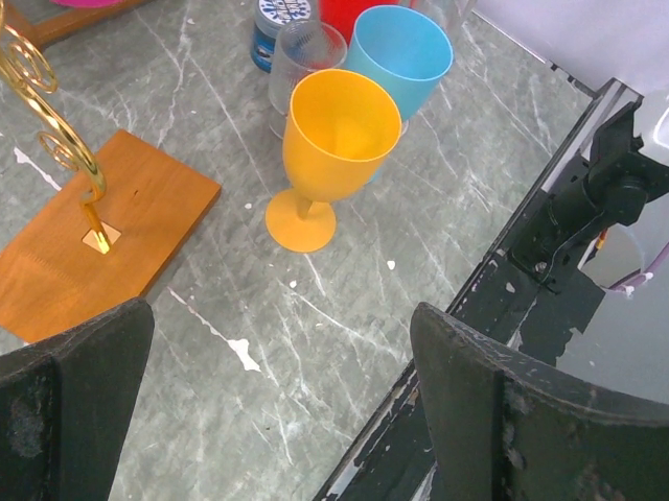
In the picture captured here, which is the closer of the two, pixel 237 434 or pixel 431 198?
pixel 237 434

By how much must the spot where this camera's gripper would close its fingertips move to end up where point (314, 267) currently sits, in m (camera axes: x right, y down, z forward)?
(-0.003, -0.001, 0.302)

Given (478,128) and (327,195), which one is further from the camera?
(478,128)

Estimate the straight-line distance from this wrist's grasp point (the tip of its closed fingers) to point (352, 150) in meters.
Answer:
0.269

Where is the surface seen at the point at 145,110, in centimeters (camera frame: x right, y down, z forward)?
(-20.5, -15.3, 47.4)

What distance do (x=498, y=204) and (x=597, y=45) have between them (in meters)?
0.333

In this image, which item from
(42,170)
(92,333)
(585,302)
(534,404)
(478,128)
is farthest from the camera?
(478,128)

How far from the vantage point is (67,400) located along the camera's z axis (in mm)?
89

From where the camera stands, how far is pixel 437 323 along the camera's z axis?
4.86 inches

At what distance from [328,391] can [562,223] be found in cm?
31.9

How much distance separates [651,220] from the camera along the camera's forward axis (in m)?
0.591

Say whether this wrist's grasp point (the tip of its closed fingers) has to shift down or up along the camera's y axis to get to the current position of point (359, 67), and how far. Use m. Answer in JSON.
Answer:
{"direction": "up", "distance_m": 0.166}

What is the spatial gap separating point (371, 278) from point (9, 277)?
1.069 feet

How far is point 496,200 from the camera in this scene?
0.543 m

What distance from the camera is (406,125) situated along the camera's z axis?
0.555 metres

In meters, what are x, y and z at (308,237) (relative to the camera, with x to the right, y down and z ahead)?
(-0.027, -0.013, 0.458)

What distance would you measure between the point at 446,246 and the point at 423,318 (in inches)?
14.92

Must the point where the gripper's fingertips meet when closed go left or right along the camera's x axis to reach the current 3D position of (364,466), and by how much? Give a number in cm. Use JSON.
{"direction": "right", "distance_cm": 4.3}

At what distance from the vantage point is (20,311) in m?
0.345

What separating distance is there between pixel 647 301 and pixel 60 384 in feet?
1.997

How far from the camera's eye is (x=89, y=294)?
1.195 feet

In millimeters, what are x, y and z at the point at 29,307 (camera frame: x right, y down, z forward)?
(-249, 47, 348)

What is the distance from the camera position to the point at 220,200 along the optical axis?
45.3cm

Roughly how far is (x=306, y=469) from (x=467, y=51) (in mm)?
571

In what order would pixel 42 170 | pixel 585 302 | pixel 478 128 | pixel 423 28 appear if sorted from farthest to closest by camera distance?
pixel 478 128
pixel 585 302
pixel 42 170
pixel 423 28

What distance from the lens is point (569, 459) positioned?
0.212 ft

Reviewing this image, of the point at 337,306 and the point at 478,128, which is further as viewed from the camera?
the point at 478,128
